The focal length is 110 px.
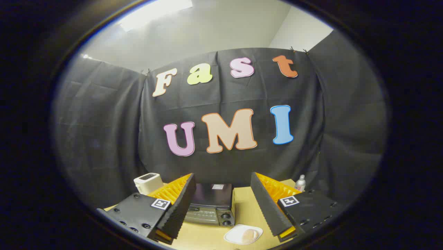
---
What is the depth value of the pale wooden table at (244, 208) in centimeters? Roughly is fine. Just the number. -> 48
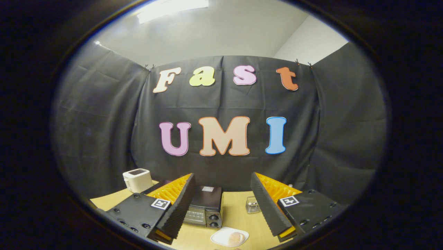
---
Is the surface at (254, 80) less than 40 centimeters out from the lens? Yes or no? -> no
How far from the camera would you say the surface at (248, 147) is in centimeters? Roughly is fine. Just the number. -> 75
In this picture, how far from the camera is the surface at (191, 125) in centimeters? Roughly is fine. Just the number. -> 80
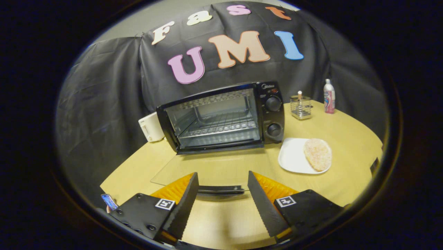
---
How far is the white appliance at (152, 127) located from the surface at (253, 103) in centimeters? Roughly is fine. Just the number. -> 53
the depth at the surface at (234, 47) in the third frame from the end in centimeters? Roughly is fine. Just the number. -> 81
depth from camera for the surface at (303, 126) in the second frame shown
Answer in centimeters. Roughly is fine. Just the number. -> 71
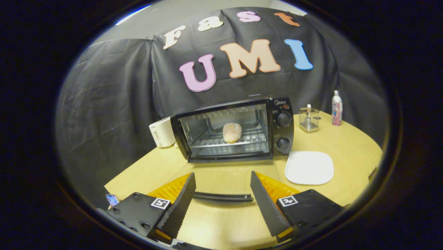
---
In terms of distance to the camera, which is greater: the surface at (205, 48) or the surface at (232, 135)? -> surface at (205, 48)
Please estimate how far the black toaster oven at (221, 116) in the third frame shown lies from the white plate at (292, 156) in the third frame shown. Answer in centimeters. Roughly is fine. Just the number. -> 36
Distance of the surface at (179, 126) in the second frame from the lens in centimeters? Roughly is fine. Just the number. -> 80
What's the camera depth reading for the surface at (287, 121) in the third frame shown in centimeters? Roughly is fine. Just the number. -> 44
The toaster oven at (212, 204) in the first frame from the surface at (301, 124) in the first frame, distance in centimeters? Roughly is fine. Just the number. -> 77
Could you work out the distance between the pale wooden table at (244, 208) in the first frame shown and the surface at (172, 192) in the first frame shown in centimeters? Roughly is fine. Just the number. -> 60
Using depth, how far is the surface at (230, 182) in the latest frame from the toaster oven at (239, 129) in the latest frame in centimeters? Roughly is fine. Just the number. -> 17
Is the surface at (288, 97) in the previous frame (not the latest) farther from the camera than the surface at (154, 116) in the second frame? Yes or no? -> no
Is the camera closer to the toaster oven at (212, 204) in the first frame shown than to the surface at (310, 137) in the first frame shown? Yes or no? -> yes
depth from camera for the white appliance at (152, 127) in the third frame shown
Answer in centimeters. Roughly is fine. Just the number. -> 52
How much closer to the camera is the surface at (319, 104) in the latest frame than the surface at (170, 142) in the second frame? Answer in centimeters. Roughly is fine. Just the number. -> 24
